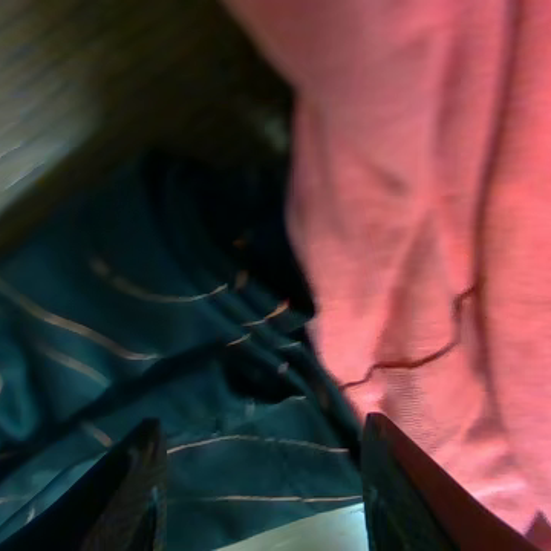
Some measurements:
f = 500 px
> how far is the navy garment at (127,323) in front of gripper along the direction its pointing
Still 4.0 cm.
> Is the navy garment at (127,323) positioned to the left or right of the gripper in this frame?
Left, that's it.
